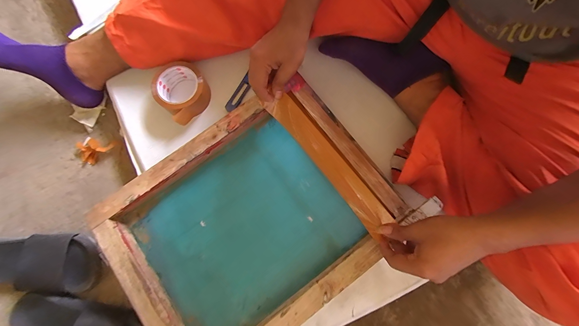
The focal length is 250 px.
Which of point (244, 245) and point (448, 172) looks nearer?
point (448, 172)

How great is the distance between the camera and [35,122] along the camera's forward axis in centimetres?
60.3

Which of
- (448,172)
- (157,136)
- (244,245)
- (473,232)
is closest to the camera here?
(473,232)

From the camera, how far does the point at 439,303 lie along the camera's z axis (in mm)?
488

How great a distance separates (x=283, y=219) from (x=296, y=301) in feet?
0.452

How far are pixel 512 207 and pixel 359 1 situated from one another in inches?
15.11

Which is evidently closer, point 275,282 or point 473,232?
point 473,232

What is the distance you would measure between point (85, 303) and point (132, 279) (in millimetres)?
198

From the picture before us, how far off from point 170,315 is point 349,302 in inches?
12.05

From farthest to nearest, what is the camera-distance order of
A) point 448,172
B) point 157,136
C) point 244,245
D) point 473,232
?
1. point 157,136
2. point 244,245
3. point 448,172
4. point 473,232

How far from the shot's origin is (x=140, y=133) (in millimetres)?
516

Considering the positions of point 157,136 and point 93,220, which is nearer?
point 93,220

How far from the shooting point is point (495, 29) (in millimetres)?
306

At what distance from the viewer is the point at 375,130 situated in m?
0.522

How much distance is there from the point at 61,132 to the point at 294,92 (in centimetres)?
56.4

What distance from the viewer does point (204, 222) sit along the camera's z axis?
1.570ft

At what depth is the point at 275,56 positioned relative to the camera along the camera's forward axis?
388 mm

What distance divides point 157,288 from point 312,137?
383 millimetres

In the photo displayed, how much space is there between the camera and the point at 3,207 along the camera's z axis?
1.824 ft

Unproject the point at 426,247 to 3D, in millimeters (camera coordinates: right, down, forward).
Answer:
(180, 111, 329)

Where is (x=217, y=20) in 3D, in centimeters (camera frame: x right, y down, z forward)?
(-12.9, -25.7, 45.2)

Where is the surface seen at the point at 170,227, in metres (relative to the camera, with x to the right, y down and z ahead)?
(-0.225, 0.121, 0.474)

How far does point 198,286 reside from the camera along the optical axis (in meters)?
0.460
